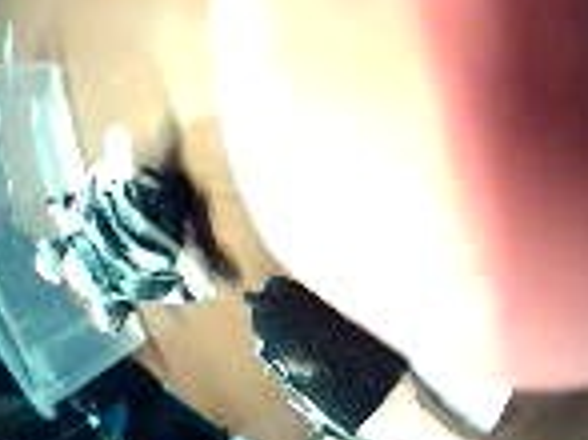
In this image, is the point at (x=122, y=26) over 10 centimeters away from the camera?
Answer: Yep.
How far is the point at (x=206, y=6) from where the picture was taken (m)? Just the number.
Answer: 0.131
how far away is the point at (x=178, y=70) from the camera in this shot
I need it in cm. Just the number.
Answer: 16.2
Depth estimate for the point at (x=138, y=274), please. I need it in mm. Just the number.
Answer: 179
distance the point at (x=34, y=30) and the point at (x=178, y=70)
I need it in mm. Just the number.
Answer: 451
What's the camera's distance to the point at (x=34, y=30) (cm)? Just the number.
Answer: 32.6
